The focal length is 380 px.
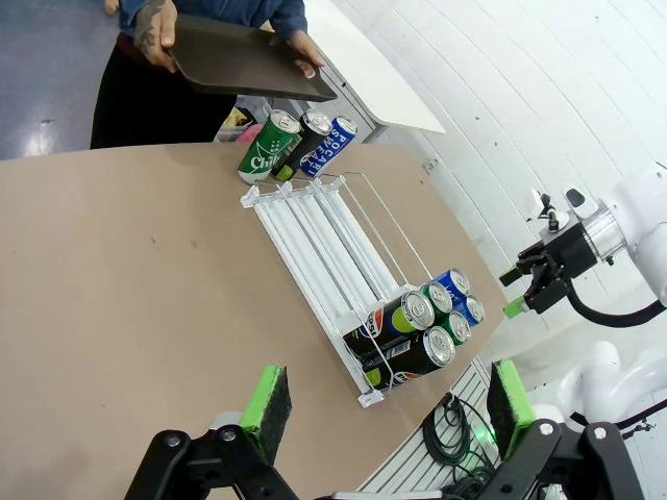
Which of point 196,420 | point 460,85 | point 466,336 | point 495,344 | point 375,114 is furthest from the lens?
point 495,344

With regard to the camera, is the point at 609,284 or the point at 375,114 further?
the point at 609,284

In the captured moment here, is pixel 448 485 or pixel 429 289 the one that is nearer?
pixel 429 289

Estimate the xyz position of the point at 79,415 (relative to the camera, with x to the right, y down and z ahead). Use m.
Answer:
(-0.259, 0.165, 0.301)

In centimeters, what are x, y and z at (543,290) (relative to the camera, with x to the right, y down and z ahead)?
(29.8, 5.0, 47.7)

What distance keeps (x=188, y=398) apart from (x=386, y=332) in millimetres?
266

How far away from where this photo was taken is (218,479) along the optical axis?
9.5 cm

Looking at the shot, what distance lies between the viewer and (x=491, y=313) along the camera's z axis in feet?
3.048

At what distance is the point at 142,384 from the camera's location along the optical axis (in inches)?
14.27

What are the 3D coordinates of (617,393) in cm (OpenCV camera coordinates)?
(62.4, 30.4, 61.9)

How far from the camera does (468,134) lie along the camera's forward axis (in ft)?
6.321

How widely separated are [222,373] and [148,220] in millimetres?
226

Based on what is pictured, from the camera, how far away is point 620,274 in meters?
1.475

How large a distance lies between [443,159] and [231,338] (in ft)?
6.198

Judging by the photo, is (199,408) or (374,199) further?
(374,199)

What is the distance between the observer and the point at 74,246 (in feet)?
1.256

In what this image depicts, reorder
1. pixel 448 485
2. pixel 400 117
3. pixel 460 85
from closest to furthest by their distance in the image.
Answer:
pixel 448 485, pixel 400 117, pixel 460 85

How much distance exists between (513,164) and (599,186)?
18.98 inches

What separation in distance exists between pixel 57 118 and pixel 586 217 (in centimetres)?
198.7

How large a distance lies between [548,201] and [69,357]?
0.639 meters

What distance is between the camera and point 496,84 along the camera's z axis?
1.746 metres

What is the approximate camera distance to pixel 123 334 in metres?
0.377

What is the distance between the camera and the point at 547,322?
1812mm
